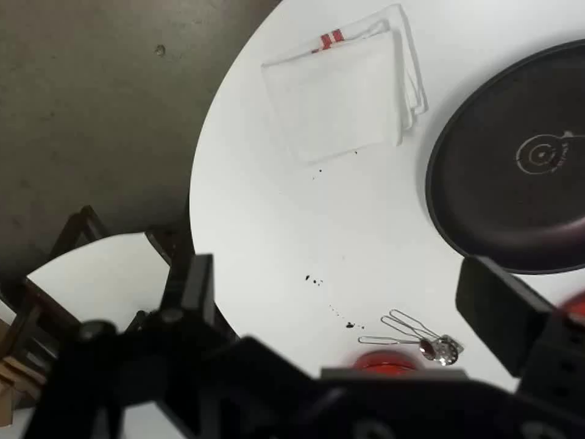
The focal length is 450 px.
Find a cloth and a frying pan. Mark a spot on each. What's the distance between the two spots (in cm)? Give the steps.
Cloth: at (343, 81), depth ~ 56.8 cm
Frying pan: at (532, 172), depth ~ 60.2 cm
Offset in the image plane ~ 28.5 cm
Depth offset = 60.2 - 56.8 = 3.4 cm
Distance = sqrt(offset in the image plane**2 + depth offset**2) = sqrt(28.5**2 + 3.4**2) = 28.7 cm
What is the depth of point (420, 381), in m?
0.097
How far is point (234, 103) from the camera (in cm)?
61.0
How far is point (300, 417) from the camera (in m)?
0.077
